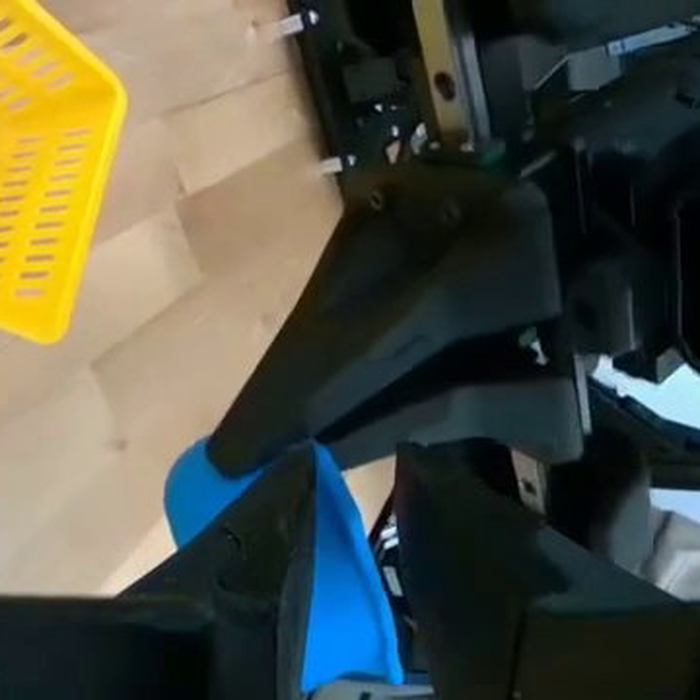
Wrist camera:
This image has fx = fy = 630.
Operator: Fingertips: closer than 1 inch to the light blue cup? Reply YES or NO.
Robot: NO
